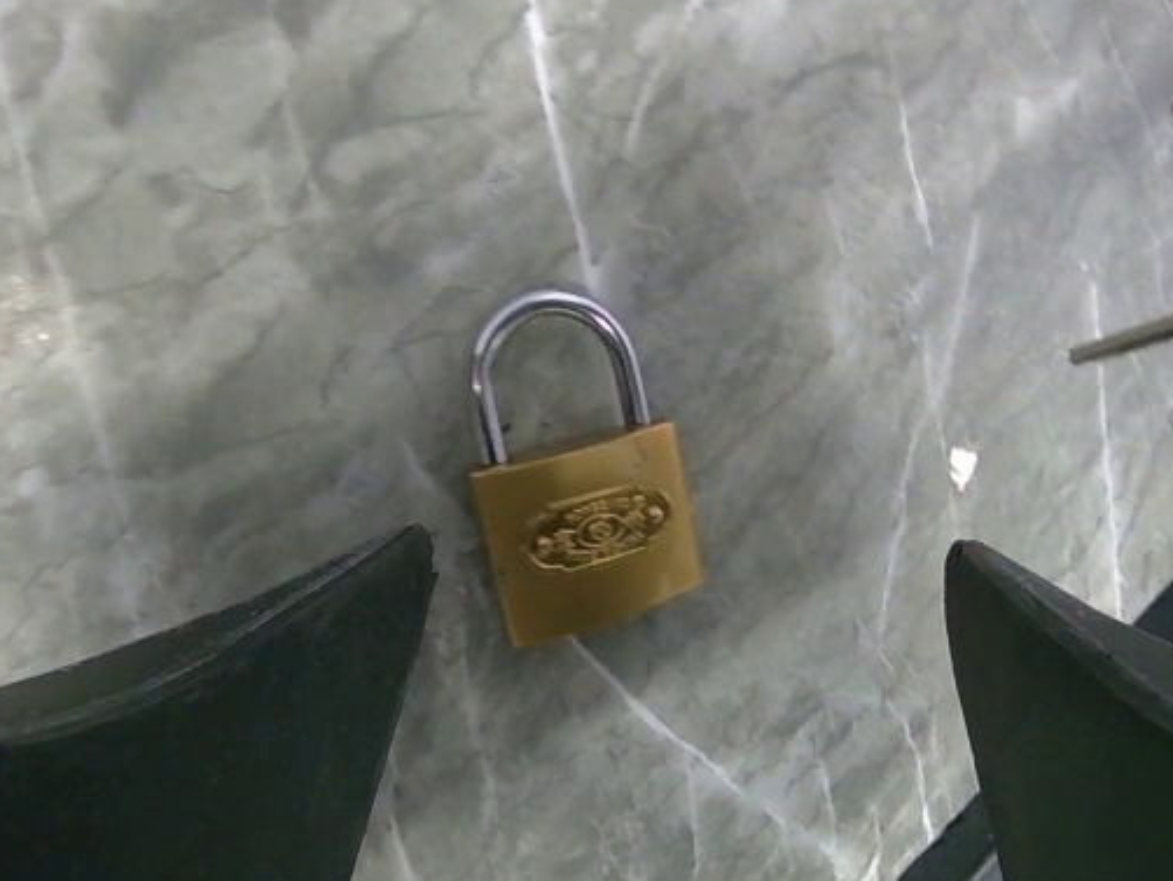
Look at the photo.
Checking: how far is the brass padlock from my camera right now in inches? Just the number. 6.1
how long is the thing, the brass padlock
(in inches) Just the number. 2.3
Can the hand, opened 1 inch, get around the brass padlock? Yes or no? no
